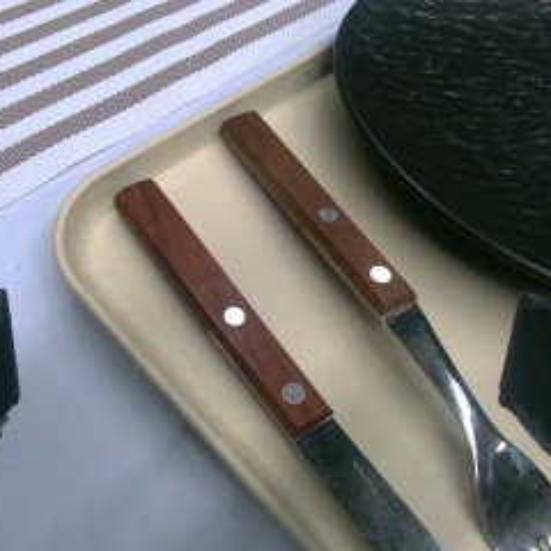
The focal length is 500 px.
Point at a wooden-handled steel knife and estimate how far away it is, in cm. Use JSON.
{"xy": [391, 529], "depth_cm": 11.9}
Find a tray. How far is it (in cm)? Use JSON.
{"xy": [393, 418], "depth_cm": 13.9}
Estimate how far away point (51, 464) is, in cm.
13.0
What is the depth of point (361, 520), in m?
0.121
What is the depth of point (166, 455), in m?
0.133
